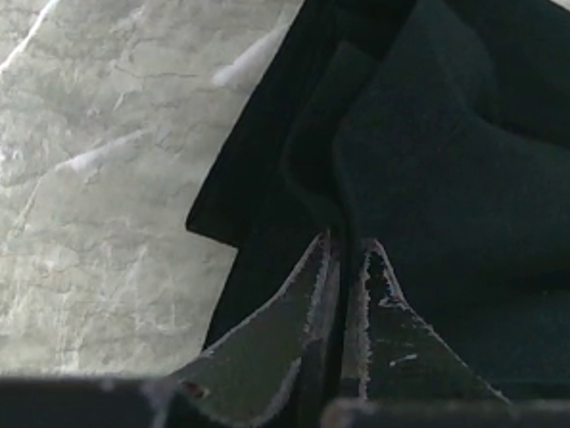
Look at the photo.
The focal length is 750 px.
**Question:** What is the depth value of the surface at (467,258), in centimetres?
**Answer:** 24.2 cm.

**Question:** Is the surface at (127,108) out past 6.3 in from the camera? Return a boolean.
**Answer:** True

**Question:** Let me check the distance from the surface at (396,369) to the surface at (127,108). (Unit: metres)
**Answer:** 0.139 m.

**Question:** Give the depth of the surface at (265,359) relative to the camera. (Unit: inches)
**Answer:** 3.4 in.

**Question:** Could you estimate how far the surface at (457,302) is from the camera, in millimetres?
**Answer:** 249 mm.

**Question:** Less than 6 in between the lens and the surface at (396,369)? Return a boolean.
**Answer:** True

